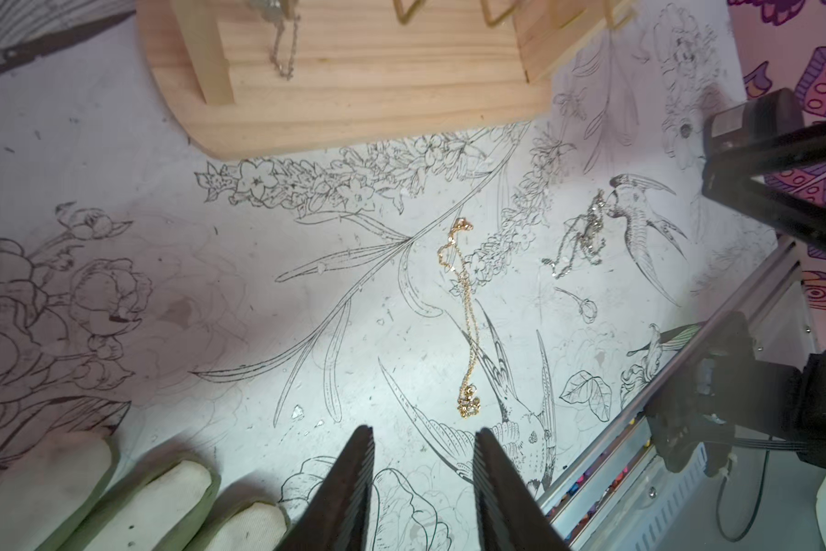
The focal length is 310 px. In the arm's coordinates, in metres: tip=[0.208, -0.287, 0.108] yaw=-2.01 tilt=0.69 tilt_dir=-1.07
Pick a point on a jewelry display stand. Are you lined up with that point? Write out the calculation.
Jewelry display stand: pixel (387, 79)
Where the gripper would land if lowered straight down: (353, 373)
Gap right in the picture ~ 0.013 m
Gap up in the picture ~ 0.164 m
Picture right, in the arm's axes = (cos(yaw), sin(yaw)) = (cos(-2.01), sin(-2.01)) = (-0.425, -0.905)
Picture up, in the arm's axes = (-sin(yaw), cos(yaw)) = (0.905, -0.425)
Move = gap right * picture right + gap up * picture up = 0.013 * (-0.425, -0.905) + 0.164 * (0.905, -0.425) = (0.143, -0.081) m
Goal = tip + move = (0.208, -0.287) + (0.143, -0.081) = (0.351, -0.368) m
Distance to move = sqrt(0.143**2 + (-0.081)**2) = 0.164 m
Lined up (within 0.02 m)? 0.164 >= 0.02, so no
